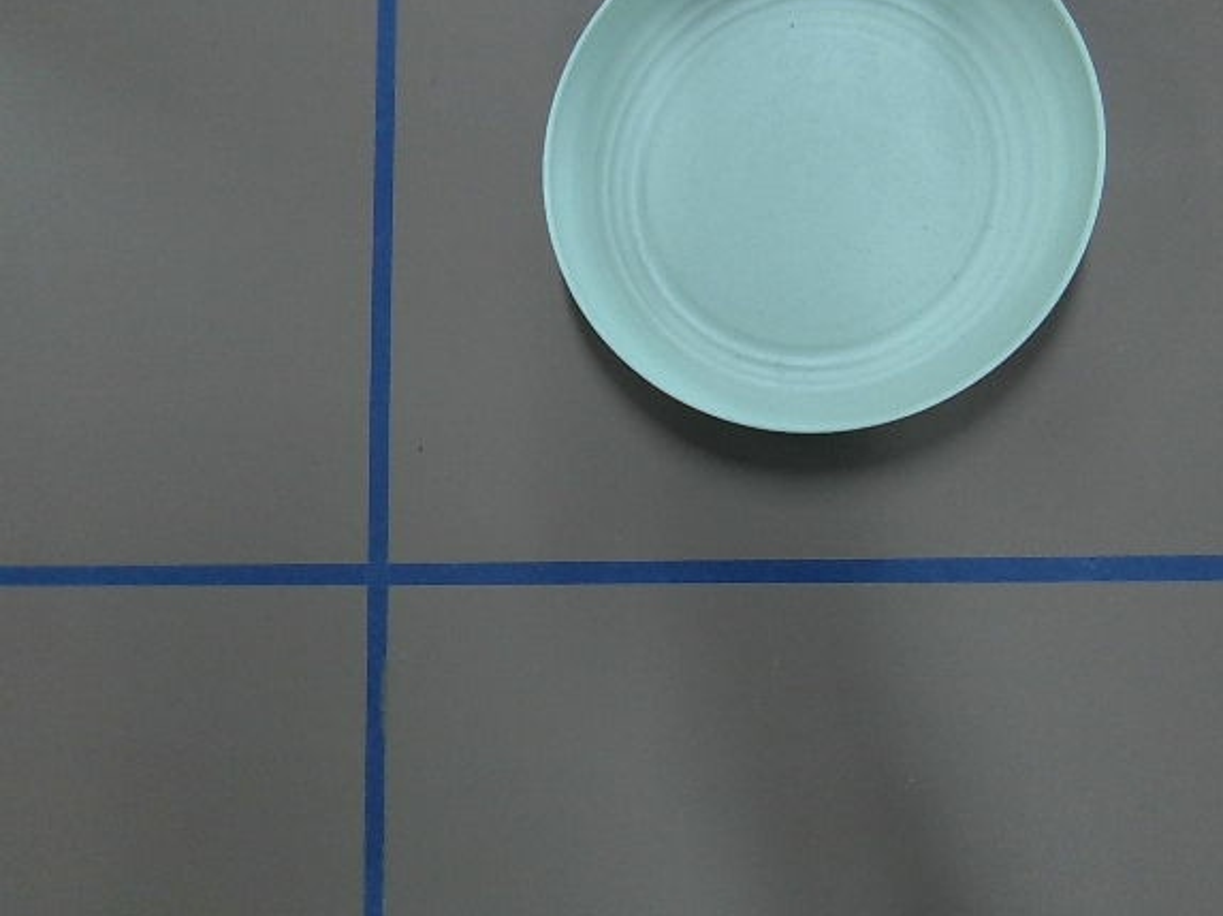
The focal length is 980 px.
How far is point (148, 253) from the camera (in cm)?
49.8
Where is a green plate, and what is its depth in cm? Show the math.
Location: (827, 133)
Endpoints: (545, 178), (1102, 178)
Apparent size = 1102 - 545 = 557 px
Actual size ≈ 23.0 cm
Distance from the camera = focal length · actual size / apparent size = 980 · 23.0 / 557 = 40.5 cm
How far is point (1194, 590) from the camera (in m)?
0.397
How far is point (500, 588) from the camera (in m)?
0.451
